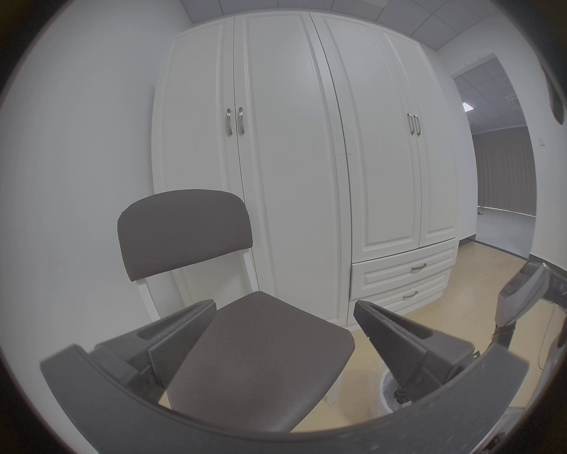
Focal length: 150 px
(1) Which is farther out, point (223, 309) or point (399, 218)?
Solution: point (399, 218)
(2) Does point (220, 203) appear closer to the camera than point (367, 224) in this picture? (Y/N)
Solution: Y
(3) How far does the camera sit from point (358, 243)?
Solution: 60cm
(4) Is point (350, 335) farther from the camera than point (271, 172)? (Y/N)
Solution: N
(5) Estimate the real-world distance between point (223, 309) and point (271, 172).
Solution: 49cm
